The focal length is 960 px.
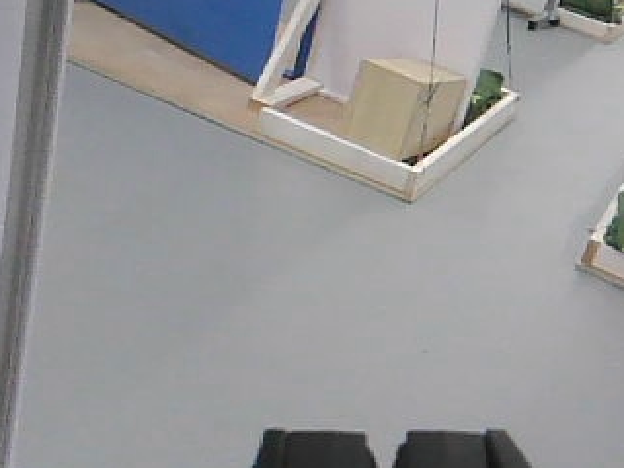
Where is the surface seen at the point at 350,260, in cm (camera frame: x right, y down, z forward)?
(9.5, 6.3, 237.6)

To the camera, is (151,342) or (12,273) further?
(151,342)

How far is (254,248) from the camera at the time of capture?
2332 mm

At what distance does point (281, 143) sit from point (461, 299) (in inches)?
34.63

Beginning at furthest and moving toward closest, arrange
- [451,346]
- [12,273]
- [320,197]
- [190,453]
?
[320,197] → [451,346] → [190,453] → [12,273]

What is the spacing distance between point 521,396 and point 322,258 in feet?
2.002

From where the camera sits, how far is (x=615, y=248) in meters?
2.605

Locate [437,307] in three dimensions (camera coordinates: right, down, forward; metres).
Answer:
(0.297, 0.171, 2.265)

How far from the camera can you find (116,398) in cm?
173.0

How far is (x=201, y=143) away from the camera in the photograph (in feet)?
9.269

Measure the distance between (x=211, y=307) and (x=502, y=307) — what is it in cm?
72.8

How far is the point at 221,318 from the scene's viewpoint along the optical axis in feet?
6.650

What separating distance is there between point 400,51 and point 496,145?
490 millimetres

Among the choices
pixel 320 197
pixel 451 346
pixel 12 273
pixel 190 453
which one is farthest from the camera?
pixel 320 197

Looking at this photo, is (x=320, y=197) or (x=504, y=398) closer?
(x=504, y=398)

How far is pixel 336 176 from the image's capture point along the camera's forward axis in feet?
9.268

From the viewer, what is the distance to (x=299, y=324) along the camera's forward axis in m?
2.067

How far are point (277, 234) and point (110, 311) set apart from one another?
573mm

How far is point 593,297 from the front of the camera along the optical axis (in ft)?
8.196

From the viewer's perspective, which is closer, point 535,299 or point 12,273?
point 12,273

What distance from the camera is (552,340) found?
7.358ft

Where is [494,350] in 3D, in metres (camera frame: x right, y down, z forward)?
(0.410, 0.260, 2.151)

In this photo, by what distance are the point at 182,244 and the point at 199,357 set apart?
1.462 feet
